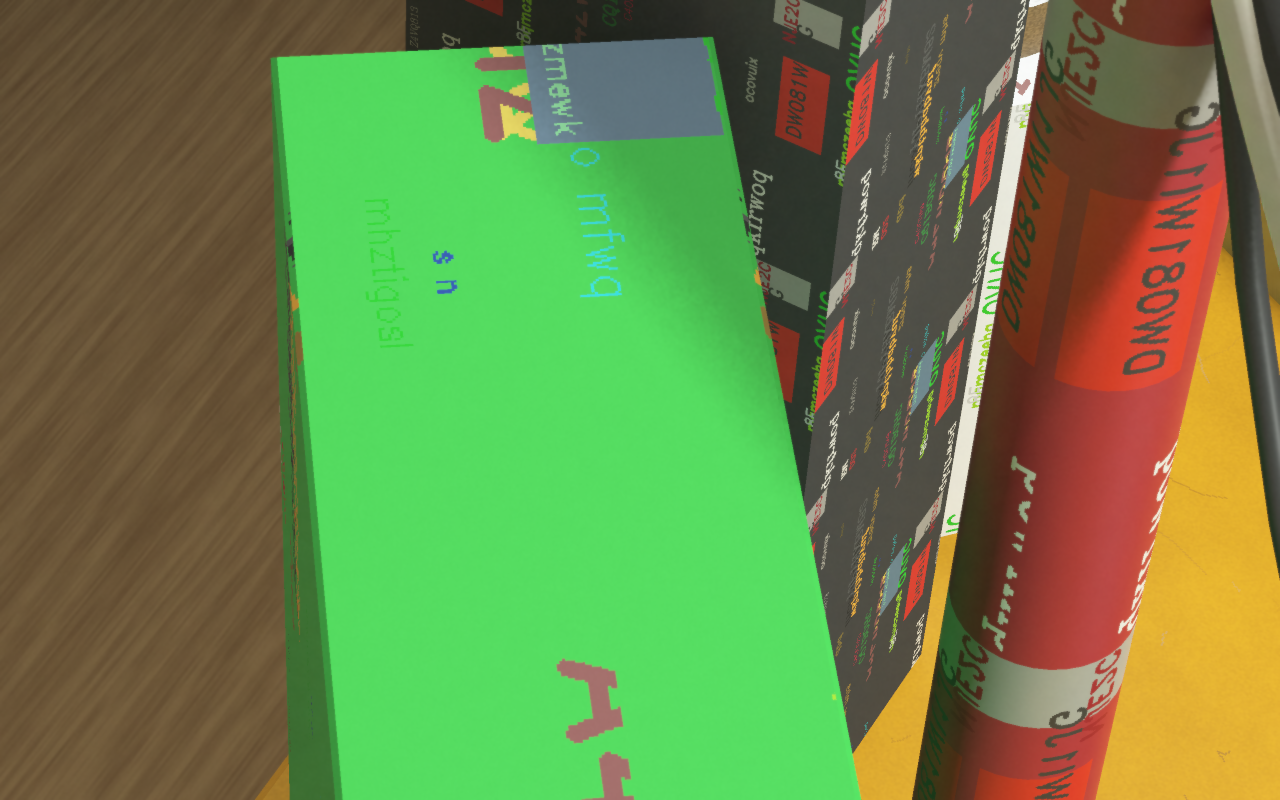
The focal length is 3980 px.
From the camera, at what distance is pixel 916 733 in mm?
693

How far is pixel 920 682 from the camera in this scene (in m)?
0.700

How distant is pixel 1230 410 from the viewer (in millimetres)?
747

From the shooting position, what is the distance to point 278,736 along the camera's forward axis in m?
1.768

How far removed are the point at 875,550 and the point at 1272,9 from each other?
251mm

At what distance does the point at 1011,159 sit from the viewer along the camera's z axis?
2.116 feet

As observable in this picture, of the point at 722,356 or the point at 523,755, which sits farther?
the point at 722,356

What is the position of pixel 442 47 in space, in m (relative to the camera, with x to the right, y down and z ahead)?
(-0.028, -0.050, 0.566)

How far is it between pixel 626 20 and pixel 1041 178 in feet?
0.353

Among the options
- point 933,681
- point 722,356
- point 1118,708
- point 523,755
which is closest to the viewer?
point 523,755

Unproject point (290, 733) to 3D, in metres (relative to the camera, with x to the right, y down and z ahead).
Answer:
(-0.054, 0.051, 0.614)

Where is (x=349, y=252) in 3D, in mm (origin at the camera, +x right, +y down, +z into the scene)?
(-36, -18, 497)

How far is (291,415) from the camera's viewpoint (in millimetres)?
519

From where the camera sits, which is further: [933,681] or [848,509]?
[848,509]

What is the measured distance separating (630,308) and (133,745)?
1.298m

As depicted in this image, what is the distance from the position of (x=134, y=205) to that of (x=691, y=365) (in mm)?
1521

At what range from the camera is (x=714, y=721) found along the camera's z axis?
0.450 m

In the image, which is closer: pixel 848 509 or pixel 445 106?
pixel 445 106

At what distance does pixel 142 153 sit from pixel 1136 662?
1.356m

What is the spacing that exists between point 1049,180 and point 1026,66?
0.627ft

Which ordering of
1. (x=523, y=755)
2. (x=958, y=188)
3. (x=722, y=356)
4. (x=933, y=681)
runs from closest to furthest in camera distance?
(x=523, y=755)
(x=722, y=356)
(x=933, y=681)
(x=958, y=188)

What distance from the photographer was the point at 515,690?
45.2 centimetres

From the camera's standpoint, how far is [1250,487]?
73.5 cm
